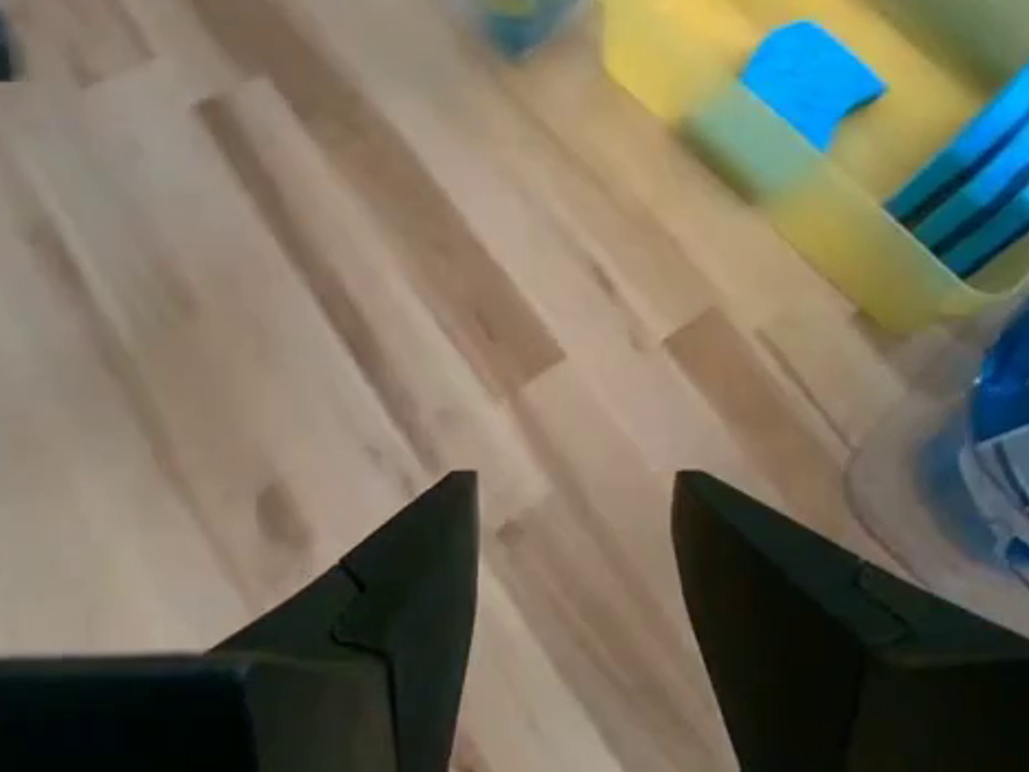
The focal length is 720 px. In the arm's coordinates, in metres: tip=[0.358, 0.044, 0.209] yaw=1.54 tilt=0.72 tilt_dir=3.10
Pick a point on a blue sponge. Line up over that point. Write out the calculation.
Blue sponge: at (806, 76)
Going straight down, the gripper lands at: (537, 592)
Offset right in the picture ≈ 0.152 m
Offset up in the picture ≈ 0.277 m
Picture right, in the arm's axes = (cos(yaw), sin(yaw)) = (cos(1.54), sin(1.54)) = (0.031, 1.000)
Picture up, in the arm's axes = (-sin(yaw), cos(yaw)) = (-1.000, 0.031)
Move = offset right · picture right + offset up · picture up = 0.152 · (0.031, 1.000) + 0.277 · (-1.000, 0.031) = (-0.272, 0.161) m
New position = tip + move = (0.358, 0.044) + (-0.272, 0.161) = (0.086, 0.205) m
Distance to move = √((-0.272)² + 0.161²) = 0.316 m
Lined up before the move (within 0.02 m)? 0.316 ≥ 0.02, so no
